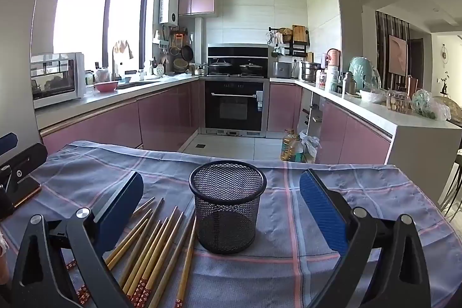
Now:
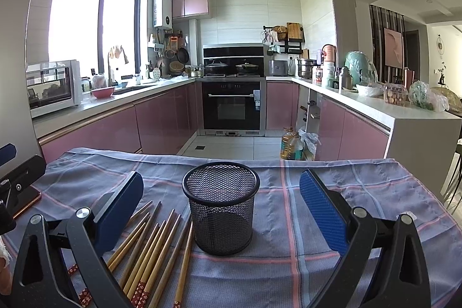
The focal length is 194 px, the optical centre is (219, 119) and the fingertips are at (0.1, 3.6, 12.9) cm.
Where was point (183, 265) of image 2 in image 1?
[185, 262]
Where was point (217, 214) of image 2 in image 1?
[223, 212]
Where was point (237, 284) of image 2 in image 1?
[239, 283]
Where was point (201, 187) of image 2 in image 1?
[206, 185]
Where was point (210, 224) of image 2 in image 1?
[215, 222]
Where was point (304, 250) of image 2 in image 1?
[306, 251]
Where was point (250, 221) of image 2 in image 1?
[254, 221]
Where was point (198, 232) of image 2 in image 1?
[201, 230]
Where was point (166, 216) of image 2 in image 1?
[169, 213]
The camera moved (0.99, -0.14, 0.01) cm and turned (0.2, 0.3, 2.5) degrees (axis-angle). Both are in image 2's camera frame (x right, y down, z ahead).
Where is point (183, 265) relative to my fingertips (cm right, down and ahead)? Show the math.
Match in image 1: (185, 262)
Lens distortion: too large to triangulate
Depth by eye ~ 18.3 cm
Right of the camera ~ -4.4 cm
Down from the camera ~ 17.8 cm
Offset = (right, down, depth) - fingertips = (-4.4, 17.8, 18.3) - (0.1, 3.6, 12.9) = (-4.5, 14.2, 5.4) cm
Is that point where the fingertips would close? no
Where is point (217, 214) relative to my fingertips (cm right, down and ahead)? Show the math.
Match in image 1: (223, 212)
Lens distortion: small
With the camera's turn undone = (223, 212) rotated by (-0.2, -0.3, -2.5) degrees = (226, 213)
Parallax in x = 226 - 217 = 9 px, too small to triangulate
Depth by eye ~ 18.2 cm
Right of the camera ~ -0.2 cm
Down from the camera ~ 9.8 cm
Offset = (right, down, depth) - fingertips = (-0.2, 9.8, 18.2) - (0.1, 3.6, 12.9) = (-0.3, 6.2, 5.3) cm
Is that point where the fingertips would close? no
